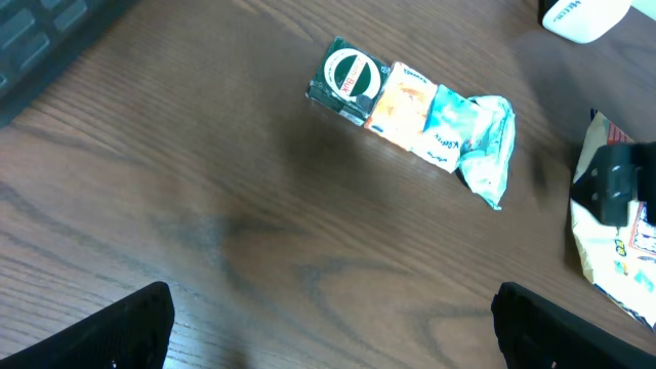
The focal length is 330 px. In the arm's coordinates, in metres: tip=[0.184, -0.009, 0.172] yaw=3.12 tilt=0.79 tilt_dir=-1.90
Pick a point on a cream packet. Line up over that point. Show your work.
Cream packet: at (610, 241)
Spot straight below the gripper: (260, 288)
Offset right in the image ≈ 0.344 m
Offset up in the image ≈ 0.048 m
Image right, in the arm's axes = (cos(yaw), sin(yaw)) = (cos(3.12), sin(3.12)) = (-1.000, 0.022)
Image up, in the arm's axes = (-sin(yaw), cos(yaw)) = (-0.022, -1.000)
Move = offset right * image right + offset up * image up = 0.344 * (-1.000, 0.022) + 0.048 * (-0.022, -1.000) = (-0.345, -0.040) m
Target = tip + move = (0.184, -0.009) + (-0.345, -0.040) = (-0.161, -0.049) m
Distance to move = sqrt((-0.345)^2 + (-0.040)^2) = 0.347 m
Lined up before the move (within 0.02 m)? 0.347 >= 0.02, so no
